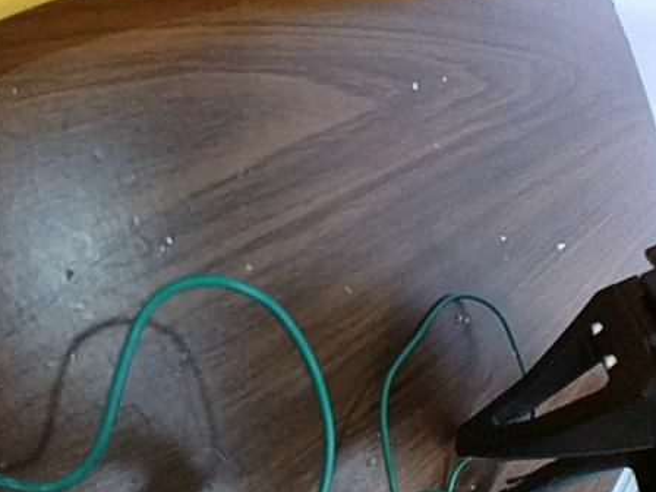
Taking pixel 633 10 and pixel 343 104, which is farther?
pixel 633 10

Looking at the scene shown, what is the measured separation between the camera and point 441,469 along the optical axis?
16.2 cm

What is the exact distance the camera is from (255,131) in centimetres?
13.4

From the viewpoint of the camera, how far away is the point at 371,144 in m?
0.16

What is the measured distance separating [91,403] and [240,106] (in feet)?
0.28

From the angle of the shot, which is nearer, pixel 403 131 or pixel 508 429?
pixel 508 429

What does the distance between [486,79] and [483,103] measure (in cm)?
1.6

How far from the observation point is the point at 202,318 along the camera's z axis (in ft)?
0.38

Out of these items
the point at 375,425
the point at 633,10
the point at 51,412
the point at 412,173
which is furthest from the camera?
the point at 633,10

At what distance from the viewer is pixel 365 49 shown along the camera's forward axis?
169 mm

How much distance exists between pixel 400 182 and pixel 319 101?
40 mm

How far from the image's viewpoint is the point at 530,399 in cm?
16.1

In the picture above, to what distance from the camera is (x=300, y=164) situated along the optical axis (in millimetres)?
143

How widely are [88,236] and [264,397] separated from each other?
0.06m

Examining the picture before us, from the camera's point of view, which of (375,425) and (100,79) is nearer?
(100,79)

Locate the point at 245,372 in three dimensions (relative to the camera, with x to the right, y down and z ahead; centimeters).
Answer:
(-2.1, 3.2, 12.1)

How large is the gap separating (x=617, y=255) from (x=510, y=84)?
156 millimetres

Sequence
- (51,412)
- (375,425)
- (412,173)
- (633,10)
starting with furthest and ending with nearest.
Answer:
1. (633,10)
2. (412,173)
3. (375,425)
4. (51,412)

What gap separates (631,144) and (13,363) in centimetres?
46.1

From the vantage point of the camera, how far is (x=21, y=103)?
9.5 cm

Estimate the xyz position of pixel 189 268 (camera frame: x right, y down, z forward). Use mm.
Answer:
(-34, 5, 116)

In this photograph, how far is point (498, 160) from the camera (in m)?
0.21

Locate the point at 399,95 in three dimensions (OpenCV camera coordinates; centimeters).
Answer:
(2.6, -5.6, 17.6)
